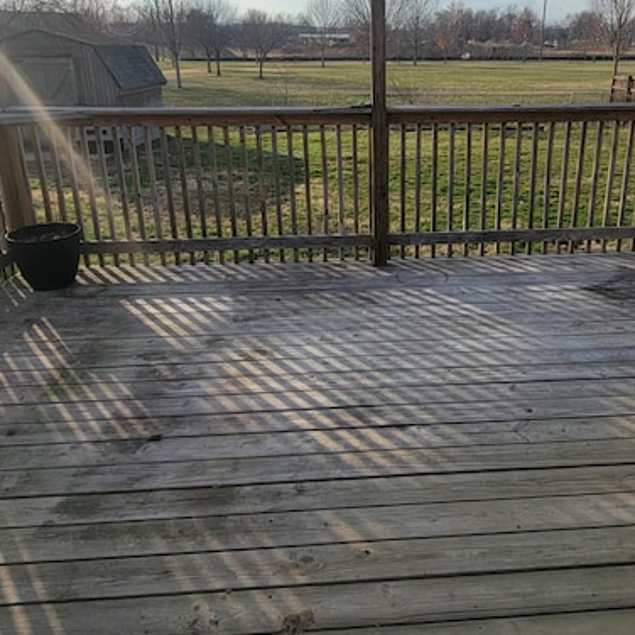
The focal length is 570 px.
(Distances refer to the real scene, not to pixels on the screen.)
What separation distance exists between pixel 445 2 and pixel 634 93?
5.41 m

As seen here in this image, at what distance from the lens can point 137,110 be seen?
3.51m

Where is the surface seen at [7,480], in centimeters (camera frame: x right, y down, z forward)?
(-101, 52, 210)

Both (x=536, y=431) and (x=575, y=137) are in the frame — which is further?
(x=575, y=137)

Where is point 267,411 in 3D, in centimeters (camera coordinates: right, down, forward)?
(-18, 36, 237)

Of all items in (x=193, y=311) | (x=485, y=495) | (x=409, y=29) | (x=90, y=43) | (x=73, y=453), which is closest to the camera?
(x=485, y=495)

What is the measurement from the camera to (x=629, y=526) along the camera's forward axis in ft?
5.58

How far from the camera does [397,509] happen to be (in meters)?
1.84

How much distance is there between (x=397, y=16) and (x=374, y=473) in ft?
43.9

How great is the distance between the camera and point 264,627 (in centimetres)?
153

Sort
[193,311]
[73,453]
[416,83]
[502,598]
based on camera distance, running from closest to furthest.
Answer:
[502,598], [73,453], [193,311], [416,83]

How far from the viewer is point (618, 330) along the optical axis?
2783 millimetres

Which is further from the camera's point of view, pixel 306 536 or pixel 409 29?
pixel 409 29

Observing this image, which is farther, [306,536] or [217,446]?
[217,446]

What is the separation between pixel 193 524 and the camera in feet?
6.09

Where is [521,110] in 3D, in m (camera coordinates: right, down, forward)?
(1.30, -1.32, 3.38)

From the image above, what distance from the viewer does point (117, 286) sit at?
3.68 metres

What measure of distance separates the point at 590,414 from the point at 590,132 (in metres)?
11.3

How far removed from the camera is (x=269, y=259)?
4.25m

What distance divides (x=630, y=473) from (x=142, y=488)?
162 centimetres

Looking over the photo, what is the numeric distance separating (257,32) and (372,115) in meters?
22.9

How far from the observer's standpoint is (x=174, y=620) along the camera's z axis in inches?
61.8

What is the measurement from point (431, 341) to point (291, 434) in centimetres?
92
